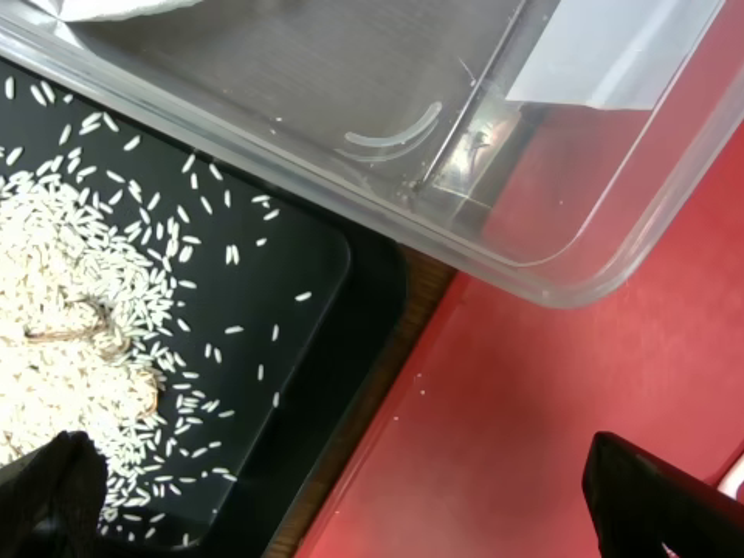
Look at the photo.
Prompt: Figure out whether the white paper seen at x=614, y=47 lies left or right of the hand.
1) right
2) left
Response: 1)

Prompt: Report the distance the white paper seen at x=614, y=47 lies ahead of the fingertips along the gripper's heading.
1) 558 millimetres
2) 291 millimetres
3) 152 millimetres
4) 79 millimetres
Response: 4)

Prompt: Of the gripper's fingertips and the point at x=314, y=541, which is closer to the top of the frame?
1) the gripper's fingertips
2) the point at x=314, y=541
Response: 1)

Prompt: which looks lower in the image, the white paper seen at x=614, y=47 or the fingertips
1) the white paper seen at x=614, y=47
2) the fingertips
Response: 2)

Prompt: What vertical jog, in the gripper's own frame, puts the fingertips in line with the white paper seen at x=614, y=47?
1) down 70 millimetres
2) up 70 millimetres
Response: 2)

